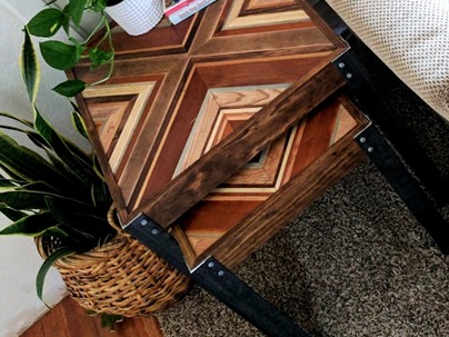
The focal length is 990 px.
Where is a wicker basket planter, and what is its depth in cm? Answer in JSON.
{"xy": [120, 278], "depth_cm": 204.8}
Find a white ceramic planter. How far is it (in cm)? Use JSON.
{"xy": [138, 9], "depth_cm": 199.6}
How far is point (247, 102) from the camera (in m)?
1.80
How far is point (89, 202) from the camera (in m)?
2.07
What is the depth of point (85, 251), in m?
2.02
